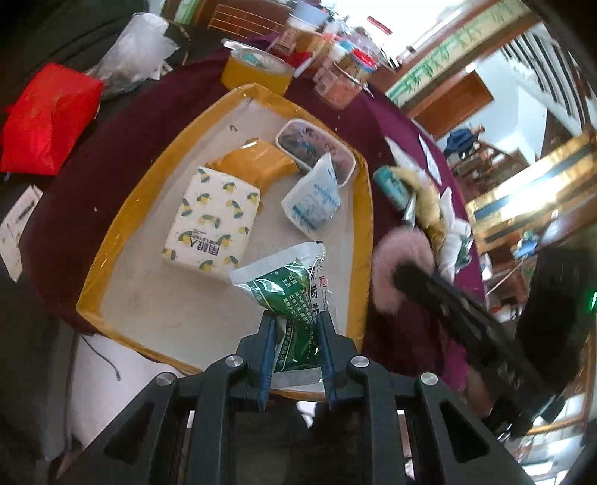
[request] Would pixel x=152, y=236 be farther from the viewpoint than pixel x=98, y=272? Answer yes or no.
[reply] Yes.
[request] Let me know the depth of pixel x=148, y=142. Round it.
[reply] 17 cm.
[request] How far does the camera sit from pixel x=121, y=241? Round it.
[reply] 11 cm.
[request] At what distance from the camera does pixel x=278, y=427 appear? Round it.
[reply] 14 cm.
